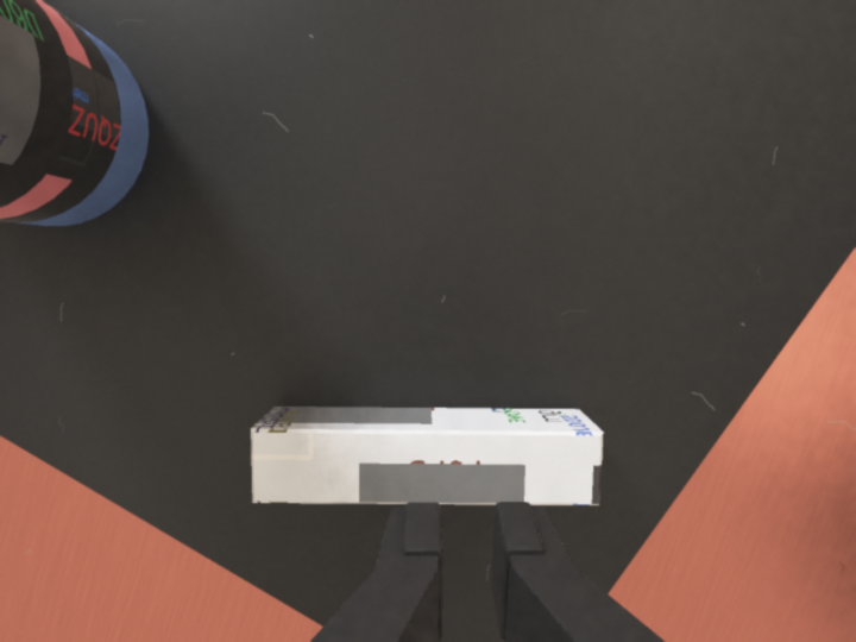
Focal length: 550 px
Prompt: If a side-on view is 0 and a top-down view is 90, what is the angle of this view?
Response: 84 deg

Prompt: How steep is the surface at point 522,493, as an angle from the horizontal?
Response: 0 deg

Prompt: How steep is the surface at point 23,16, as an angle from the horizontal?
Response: 90 deg

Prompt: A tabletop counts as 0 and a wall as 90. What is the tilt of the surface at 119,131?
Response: 89 deg

